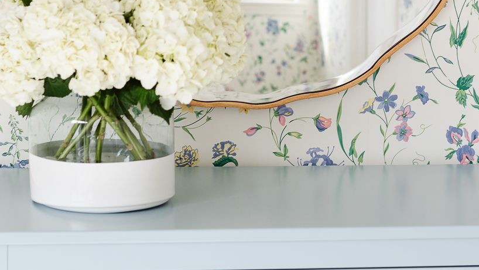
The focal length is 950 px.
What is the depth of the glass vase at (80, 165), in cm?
135.4
